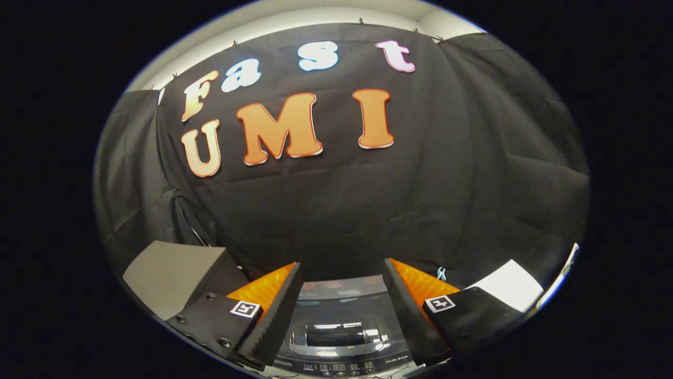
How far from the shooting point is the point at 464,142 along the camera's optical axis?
716 mm

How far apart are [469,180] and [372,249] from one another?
2.412 ft

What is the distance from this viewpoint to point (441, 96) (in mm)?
638

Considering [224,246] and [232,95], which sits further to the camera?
[224,246]

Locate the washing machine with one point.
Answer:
(342, 363)

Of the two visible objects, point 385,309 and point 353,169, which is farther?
point 353,169

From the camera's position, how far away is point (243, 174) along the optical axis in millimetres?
774

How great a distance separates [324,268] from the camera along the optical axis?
3.301ft

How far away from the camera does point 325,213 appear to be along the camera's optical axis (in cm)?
85.3

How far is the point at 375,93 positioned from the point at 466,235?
1048mm

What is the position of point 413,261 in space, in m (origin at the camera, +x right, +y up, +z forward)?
(0.498, -0.505, 1.024)

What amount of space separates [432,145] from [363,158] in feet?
1.208

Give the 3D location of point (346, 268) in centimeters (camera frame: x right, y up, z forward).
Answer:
(3.7, -51.7, 100.3)

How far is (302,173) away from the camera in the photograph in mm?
780

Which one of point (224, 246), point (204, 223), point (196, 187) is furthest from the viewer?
point (224, 246)

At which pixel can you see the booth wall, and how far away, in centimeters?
(342, 210), 84.9 centimeters

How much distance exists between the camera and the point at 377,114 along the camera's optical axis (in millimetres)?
689

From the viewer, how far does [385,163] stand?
2.525 ft

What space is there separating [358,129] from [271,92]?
1.566ft
